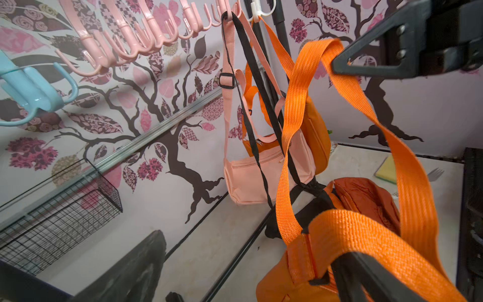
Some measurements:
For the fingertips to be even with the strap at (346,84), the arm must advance 146 mm.
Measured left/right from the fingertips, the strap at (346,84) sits 122 mm right.
